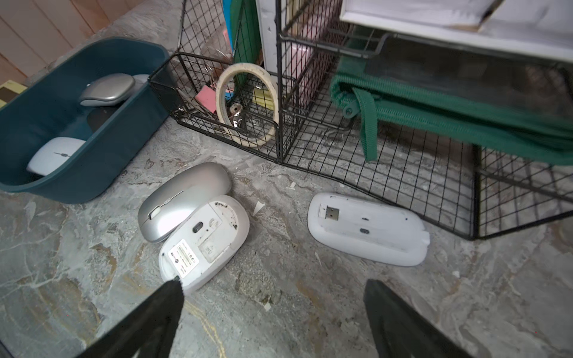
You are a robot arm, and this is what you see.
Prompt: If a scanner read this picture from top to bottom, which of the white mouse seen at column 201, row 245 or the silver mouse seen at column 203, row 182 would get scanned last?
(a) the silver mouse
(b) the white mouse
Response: (b)

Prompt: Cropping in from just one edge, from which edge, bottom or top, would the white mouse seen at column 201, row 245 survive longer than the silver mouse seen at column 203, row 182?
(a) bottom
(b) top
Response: (b)

